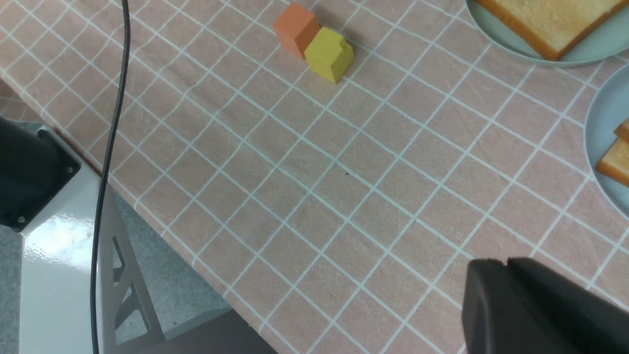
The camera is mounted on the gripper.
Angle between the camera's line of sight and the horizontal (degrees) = 66
